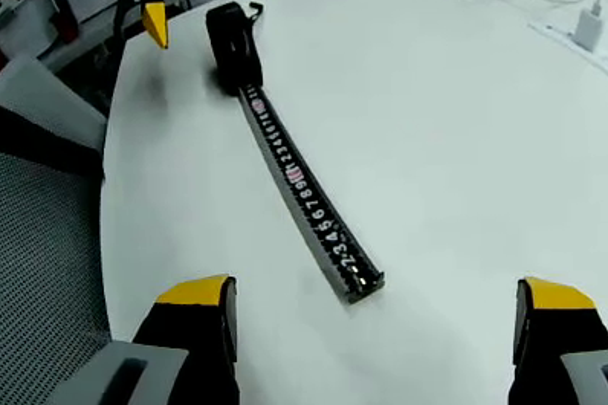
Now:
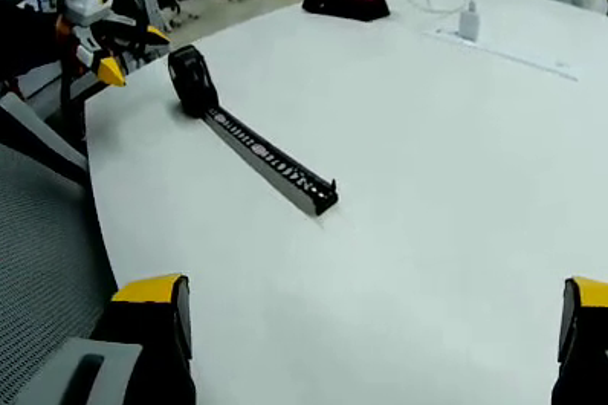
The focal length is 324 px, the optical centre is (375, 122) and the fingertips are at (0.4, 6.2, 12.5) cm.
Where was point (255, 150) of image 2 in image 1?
[281, 156]
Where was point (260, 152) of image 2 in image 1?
[285, 159]
